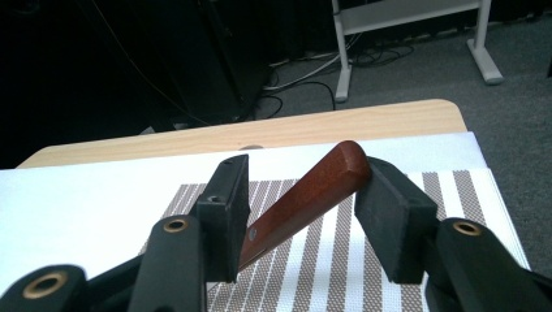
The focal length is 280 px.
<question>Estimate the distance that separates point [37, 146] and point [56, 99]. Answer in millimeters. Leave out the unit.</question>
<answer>218</answer>
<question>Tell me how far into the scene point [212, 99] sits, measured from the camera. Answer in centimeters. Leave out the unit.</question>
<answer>158.5</answer>
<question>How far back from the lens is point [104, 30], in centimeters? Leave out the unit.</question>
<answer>126.0</answer>
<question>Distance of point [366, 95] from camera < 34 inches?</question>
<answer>Nope</answer>
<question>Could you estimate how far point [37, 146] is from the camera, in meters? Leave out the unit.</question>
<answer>1.122</answer>
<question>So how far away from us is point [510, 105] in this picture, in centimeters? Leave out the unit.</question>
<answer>124.8</answer>
